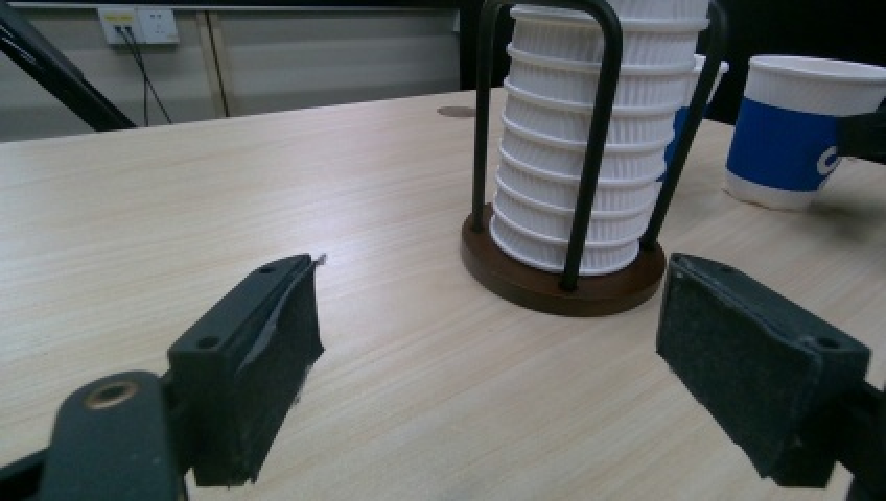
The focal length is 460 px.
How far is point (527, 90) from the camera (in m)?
0.189
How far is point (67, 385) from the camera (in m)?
0.163
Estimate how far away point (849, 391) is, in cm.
6.2
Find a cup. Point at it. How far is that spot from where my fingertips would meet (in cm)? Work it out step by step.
Where the fingertips would meet: pixel (482, 280), depth: about 11.4 cm
Cup: pixel (803, 90), depth: about 27.4 cm
Forward = object depth - fingertip depth = 27.4 - 11.4 = 16.0 cm
Right of the fingertips: about 21.0 cm
Down from the fingertips: about -10.5 cm
Total distance = sqrt(forward^2 + right^2 + down^2) = sqrt(16.0^2 + 21.0^2 + (-10.5)^2) = 28.4 cm
